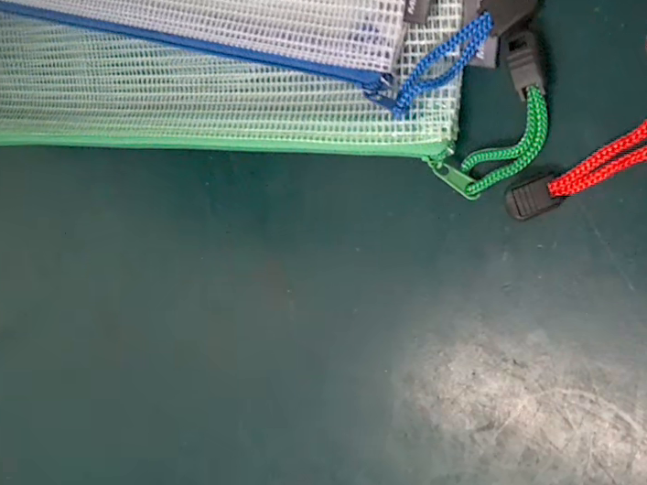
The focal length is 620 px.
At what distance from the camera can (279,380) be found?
0.939 feet

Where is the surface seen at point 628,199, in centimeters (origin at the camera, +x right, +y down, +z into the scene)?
(9.3, -1.3, 17.3)

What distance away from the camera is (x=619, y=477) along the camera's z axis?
189mm

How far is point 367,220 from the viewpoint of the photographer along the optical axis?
0.240m

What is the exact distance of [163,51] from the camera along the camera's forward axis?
28.8 centimetres

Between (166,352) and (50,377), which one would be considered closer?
(166,352)

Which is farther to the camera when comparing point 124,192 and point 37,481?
point 37,481

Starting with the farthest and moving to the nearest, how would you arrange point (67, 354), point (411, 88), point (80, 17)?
point (67, 354) > point (80, 17) > point (411, 88)

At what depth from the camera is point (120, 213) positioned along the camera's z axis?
1.097 ft

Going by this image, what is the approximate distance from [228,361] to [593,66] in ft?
0.675

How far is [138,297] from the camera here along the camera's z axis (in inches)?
13.33

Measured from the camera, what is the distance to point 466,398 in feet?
0.735

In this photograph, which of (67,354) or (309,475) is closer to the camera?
(309,475)

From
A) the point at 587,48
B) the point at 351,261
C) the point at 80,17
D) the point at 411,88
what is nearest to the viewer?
the point at 587,48

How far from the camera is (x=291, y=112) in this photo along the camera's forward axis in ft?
0.807

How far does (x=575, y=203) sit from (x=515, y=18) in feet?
0.184

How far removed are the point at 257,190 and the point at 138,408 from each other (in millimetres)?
146

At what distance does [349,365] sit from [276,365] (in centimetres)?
4.0

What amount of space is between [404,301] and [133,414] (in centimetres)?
18.8

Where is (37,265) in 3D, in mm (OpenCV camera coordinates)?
(-144, 13, 390)

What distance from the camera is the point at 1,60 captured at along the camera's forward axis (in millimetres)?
363

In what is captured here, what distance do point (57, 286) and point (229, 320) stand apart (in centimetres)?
12.6

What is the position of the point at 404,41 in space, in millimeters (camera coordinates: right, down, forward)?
(29, -63, 211)
